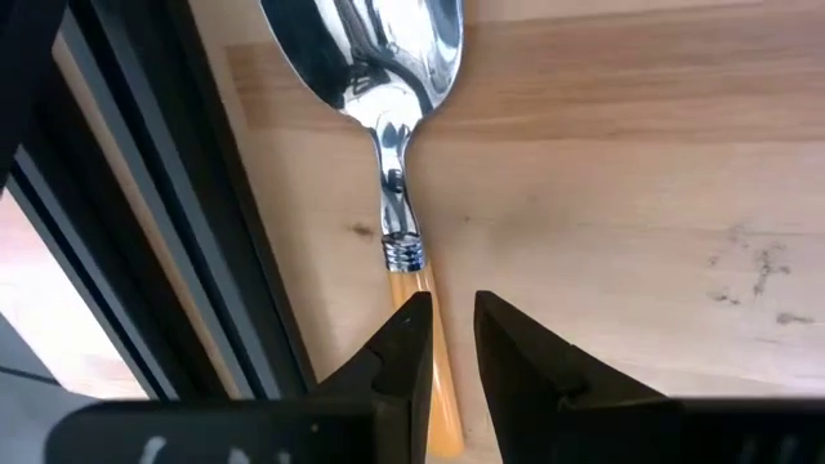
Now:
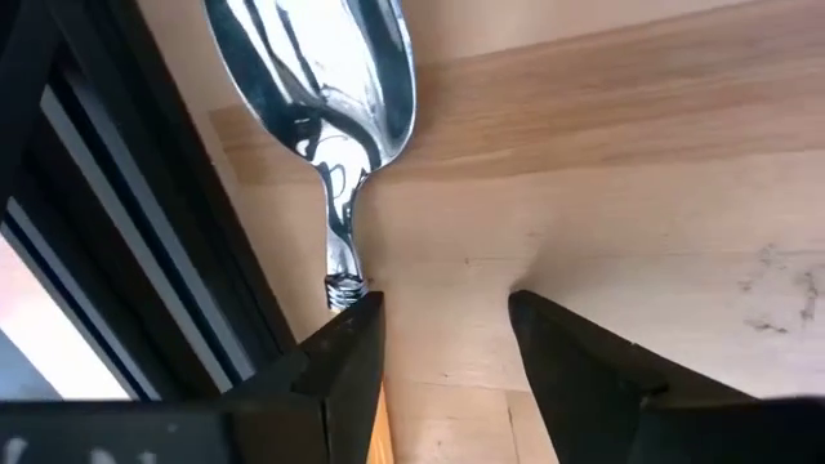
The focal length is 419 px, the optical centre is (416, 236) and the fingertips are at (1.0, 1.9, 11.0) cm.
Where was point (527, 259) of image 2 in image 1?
[525, 222]
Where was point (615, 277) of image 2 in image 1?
[602, 245]
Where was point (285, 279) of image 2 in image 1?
[280, 225]
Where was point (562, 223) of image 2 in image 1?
[561, 190]
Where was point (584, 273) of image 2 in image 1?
[575, 240]
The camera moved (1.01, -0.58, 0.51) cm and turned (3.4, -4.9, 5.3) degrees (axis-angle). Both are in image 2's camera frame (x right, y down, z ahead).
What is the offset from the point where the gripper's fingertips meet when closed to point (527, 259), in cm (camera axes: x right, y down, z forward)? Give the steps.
Same point in image 1: (525, 222)
Lens distortion: small
With the camera's turn undone = (525, 222) rotated by (-3.4, 4.9, -5.3) degrees = (563, 235)
Shift in x = 563 - 527 = 36 px
Pixels from centre = 563 - 416 = 147 px
Depth = (focal length * move right - pixels from centre * move ahead) / shift = (419 * 1.01 - 147 * 0.51) / 36 = (423.19 - 74.97) / 36 = 348.22 / 36 = 9.7 cm
Right of the camera = (x - centre x) * depth / focal length = (527 - 416) * 9.7 / 419 = 2.6 cm
Down from the camera = (y - centre y) * depth / focal length = (259 - 236) * 9.7 / 419 = 0.5 cm
From the fingertips = (right, down, depth) - fingertips = (2.6, 0.5, 9.7) - (1.0, 1.9, 11.0) = (1.6, -1.4, -1.3) cm
Between the fingers? maybe
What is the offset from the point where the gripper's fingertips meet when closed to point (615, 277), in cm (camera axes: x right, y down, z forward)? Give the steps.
Same point in image 1: (602, 245)
Lens distortion: small
With the camera's turn undone = (602, 245) rotated by (-3.4, 4.9, -5.3) degrees = (648, 251)
Shift in x = 648 - 615 = 33 px
Pixels from centre = 648 - 416 = 232 px
Depth = (focal length * move right - pixels from centre * move ahead) / shift = (419 * 1.01 - 232 * 0.51) / 33 = (423.19 - 118.32) / 33 = 304.87 / 33 = 9.2 cm
Right of the camera = (x - centre x) * depth / focal length = (615 - 416) * 9.2 / 419 = 4.4 cm
Down from the camera = (y - centre y) * depth / focal length = (277 - 236) * 9.2 / 419 = 0.9 cm
From the fingertips = (right, down, depth) - fingertips = (4.4, 0.9, 9.2) - (1.0, 1.9, 11.0) = (3.4, -1.0, -1.8) cm
Between the fingers? maybe
